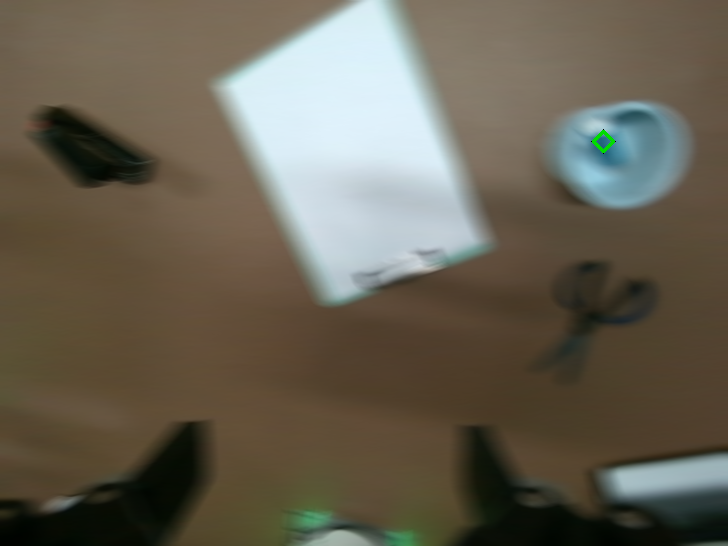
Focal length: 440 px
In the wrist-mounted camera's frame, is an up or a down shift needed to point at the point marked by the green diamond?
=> up
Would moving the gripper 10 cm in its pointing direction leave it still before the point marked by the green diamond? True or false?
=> True
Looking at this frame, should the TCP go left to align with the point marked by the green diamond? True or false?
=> False
